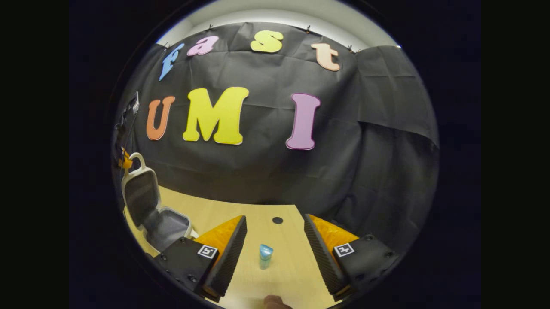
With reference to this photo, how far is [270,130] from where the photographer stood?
2.205ft

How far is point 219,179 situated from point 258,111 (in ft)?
1.479

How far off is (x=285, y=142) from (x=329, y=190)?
1.535 ft

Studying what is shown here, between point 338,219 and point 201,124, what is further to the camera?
point 338,219

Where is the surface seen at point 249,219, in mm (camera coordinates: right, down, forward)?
(-116, 295, 655)

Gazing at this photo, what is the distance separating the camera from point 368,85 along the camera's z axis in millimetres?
640

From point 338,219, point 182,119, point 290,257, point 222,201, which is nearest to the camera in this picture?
point 290,257

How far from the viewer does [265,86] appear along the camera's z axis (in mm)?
608

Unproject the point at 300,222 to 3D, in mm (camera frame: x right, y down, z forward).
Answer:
(150, 326, 682)

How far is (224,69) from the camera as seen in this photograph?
1.795ft

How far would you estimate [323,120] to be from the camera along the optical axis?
2.321ft

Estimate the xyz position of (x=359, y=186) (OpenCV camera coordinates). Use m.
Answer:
(0.605, 0.150, 0.844)

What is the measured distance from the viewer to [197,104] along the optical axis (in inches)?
22.94

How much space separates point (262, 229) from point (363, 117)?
3.187ft

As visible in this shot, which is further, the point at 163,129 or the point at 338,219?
the point at 338,219

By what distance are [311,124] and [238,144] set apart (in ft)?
1.305

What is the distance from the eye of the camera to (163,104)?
549mm

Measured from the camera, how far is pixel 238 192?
0.762 meters

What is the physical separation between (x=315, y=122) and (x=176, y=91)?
2.681 ft

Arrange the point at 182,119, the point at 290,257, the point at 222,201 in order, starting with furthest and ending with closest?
the point at 222,201
the point at 182,119
the point at 290,257

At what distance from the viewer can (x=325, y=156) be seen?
785 mm

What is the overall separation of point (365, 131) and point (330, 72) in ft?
1.636
